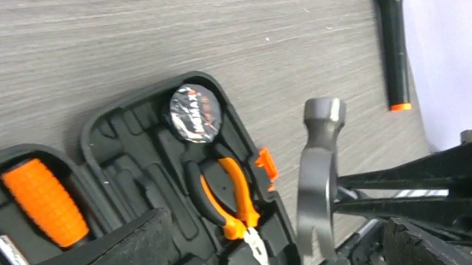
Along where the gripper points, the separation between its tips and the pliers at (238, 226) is 113 millimeters.
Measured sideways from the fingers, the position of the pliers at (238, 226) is 42 millimeters to the left.
